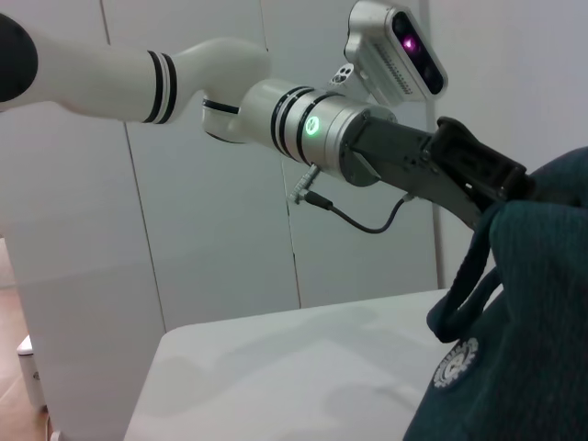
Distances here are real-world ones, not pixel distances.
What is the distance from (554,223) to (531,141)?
0.681 m

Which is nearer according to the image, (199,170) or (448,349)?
(448,349)

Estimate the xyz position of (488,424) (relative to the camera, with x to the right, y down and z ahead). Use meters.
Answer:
(0.074, 0.080, 0.221)

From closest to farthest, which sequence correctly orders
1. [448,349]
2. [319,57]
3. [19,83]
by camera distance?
1. [19,83]
2. [448,349]
3. [319,57]

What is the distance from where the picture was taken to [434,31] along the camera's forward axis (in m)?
1.233

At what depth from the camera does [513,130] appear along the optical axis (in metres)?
0.898

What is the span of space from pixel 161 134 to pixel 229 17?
12.85 inches

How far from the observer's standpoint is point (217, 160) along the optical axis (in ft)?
4.600

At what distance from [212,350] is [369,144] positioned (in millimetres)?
353

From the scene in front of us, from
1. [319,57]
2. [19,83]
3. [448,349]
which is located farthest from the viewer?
[319,57]

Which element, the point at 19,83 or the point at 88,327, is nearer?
the point at 19,83

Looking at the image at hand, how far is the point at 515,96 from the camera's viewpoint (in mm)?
874

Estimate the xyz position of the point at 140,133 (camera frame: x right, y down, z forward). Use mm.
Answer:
(-399, -221, 1391)

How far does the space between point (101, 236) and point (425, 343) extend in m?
1.070

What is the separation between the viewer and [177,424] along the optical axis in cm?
48.9

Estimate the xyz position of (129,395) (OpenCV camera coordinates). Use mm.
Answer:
(-480, 486, 1572)

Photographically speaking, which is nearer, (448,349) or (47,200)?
(448,349)

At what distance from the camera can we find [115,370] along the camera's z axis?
1.545 m

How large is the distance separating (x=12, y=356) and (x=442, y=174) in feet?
7.893

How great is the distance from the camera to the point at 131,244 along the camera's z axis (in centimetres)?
145.5

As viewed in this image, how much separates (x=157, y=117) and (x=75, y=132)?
103.2 cm

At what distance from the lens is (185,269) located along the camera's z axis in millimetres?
1474

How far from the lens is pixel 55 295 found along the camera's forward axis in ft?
4.877
